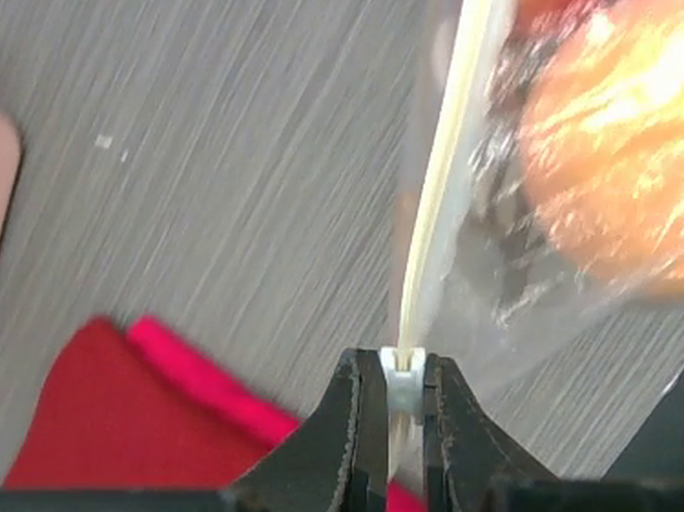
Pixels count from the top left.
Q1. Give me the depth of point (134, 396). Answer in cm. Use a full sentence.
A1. From the viewpoint of this photo, point (134, 396) is 39.7 centimeters away.

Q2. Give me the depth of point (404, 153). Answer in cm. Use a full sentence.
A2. From the viewpoint of this photo, point (404, 153) is 35.8 centimeters away.

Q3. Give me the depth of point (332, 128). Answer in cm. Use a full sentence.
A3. From the viewpoint of this photo, point (332, 128) is 37.5 centimeters away.

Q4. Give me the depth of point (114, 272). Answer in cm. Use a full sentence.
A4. From the viewpoint of this photo, point (114, 272) is 44.0 centimeters away.

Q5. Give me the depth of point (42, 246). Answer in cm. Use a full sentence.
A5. From the viewpoint of this photo, point (42, 246) is 46.3 centimeters away.

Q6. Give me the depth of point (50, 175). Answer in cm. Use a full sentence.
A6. From the viewpoint of this photo, point (50, 175) is 45.8 centimeters away.

